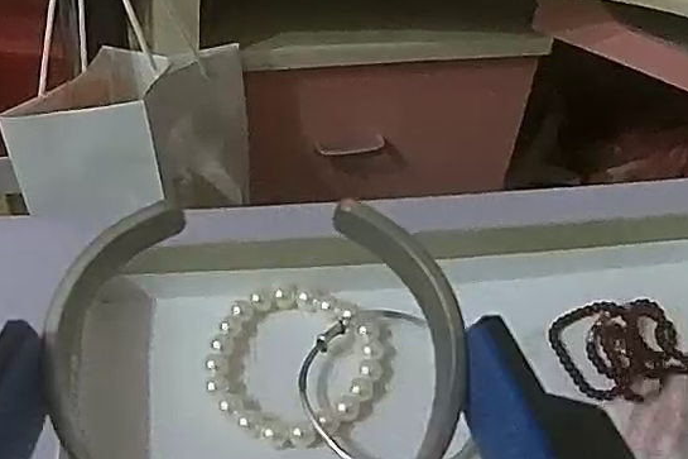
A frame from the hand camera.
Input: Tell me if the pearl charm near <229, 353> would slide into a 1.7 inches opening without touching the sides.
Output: No.
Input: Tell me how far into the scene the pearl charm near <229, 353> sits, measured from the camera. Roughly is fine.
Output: About 11 inches.
